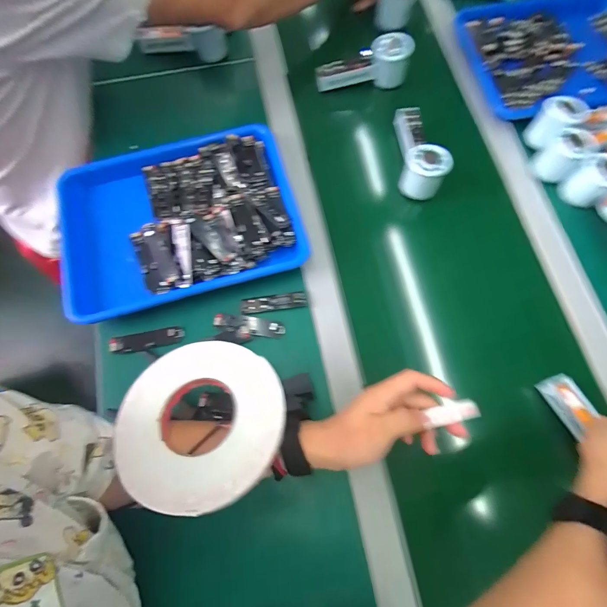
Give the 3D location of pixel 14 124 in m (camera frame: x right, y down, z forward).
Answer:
(-0.422, -0.260, 0.507)

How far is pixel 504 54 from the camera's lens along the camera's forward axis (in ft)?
1.987

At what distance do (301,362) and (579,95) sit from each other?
579 millimetres

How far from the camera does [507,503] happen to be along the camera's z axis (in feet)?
1.652

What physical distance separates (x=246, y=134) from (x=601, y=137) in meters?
0.551

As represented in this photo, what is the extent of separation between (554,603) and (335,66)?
703 mm

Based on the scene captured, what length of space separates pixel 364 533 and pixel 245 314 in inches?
12.69

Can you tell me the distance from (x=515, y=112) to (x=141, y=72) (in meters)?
0.645

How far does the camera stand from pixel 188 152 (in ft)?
1.760

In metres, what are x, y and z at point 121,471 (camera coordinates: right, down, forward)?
(-0.177, 0.162, 0.337)

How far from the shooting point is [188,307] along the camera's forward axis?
19.31 inches

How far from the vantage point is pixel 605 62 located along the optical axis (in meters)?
0.614

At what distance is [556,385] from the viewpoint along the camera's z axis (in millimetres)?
440

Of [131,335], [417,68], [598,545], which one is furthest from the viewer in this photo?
[417,68]

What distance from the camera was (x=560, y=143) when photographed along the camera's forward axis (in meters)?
0.512

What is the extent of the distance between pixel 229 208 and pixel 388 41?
1.294 feet

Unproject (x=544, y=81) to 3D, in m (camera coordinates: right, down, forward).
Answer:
(0.416, -0.385, 0.602)

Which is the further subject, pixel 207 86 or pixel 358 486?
pixel 207 86

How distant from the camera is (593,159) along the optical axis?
1.626 ft

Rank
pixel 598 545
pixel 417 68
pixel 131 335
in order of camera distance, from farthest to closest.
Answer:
pixel 417 68 → pixel 131 335 → pixel 598 545

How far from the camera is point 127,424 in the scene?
0.357 meters

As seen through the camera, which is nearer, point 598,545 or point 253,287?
point 598,545
